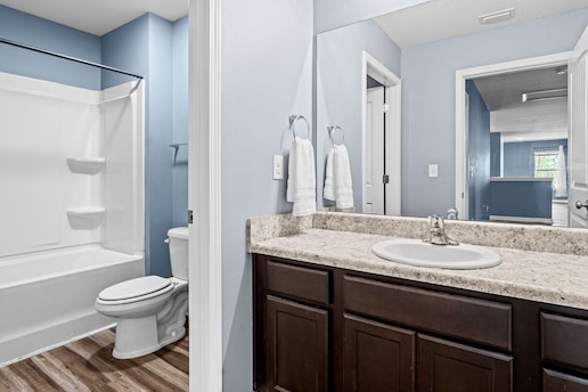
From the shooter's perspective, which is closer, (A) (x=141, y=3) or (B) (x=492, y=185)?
(B) (x=492, y=185)

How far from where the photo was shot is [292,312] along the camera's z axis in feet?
4.92

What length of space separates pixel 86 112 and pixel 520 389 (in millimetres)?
3522

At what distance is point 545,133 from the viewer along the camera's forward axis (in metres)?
1.42

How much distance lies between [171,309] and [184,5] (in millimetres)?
2280

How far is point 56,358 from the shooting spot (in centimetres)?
219

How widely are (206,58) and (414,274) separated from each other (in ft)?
3.77

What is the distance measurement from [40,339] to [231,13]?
2.34 metres

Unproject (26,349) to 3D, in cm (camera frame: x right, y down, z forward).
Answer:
(-167, 96, 224)

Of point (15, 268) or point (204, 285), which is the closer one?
point (204, 285)

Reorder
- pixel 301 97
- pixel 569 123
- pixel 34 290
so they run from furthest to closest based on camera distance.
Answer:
pixel 34 290 > pixel 301 97 > pixel 569 123

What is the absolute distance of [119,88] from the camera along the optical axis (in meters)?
2.96

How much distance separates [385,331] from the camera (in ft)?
4.08

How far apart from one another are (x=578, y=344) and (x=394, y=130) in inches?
46.8

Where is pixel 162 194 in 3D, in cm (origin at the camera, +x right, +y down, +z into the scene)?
(-111, -2, 293)

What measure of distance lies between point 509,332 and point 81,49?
145 inches

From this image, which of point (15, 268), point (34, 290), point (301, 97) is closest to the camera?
point (301, 97)

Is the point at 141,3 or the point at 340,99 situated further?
the point at 141,3

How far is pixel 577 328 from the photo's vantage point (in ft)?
3.02

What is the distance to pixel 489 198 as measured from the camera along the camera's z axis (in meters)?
1.55

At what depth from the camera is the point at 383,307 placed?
1.25m

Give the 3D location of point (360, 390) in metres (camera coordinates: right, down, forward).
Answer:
(0.25, 0.72, 1.32)

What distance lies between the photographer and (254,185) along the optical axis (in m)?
1.64
